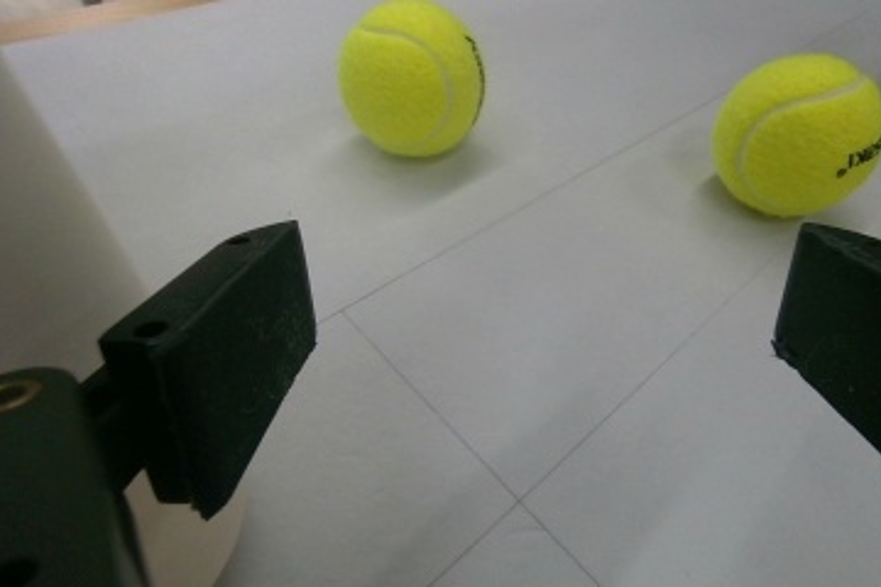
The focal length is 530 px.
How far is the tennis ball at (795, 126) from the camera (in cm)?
21.7
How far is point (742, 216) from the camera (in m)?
0.243
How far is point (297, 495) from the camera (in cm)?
14.3
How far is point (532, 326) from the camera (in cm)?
18.9
